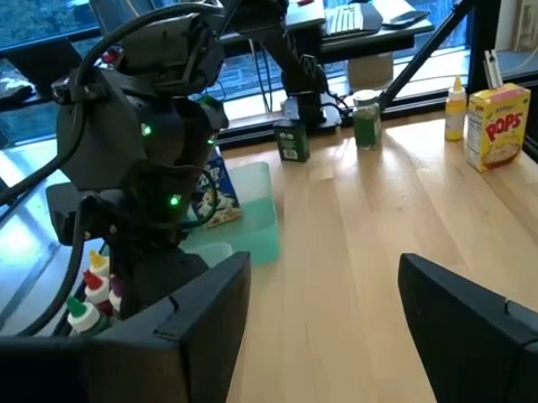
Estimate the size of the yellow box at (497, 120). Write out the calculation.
Actual span ~ 12.6 cm
Edge pixels: (493, 167), (500, 88)
Span in pixels = sqrt((500 - 493)**2 + (167 - 88)**2) = 79 px
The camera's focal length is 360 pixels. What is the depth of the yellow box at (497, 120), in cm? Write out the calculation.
Distance from the camera = focal length * actual span / span in pixels = 360 * 12.6 / 79 = 57.4 cm
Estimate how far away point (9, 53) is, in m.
1.977
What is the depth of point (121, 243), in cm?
30.5
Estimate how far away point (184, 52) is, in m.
0.276
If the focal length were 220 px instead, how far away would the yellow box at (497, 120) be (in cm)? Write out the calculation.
Distance from the camera = focal length * actual span / span in pixels = 220 * 12.6 / 79 = 35.1 cm
